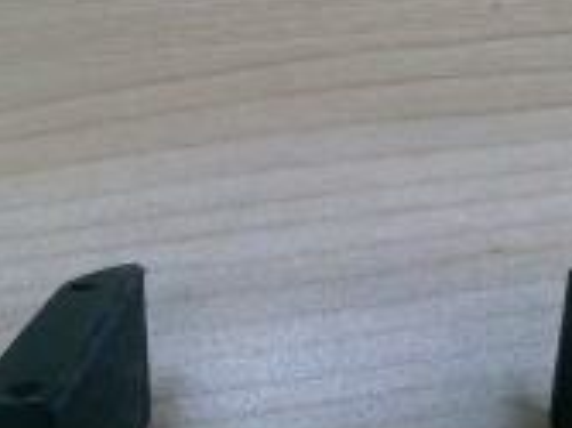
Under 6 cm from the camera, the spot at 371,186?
No
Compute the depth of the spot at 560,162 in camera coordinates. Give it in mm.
Approximately 133 mm.
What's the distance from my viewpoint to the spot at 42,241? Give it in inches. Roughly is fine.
Roughly 5 in from the viewpoint.
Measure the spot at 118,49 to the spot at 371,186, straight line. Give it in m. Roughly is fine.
It's about 0.06 m.
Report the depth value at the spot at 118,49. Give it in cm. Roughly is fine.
Maybe 15 cm.
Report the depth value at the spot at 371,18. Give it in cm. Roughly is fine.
Somewhere near 15 cm.
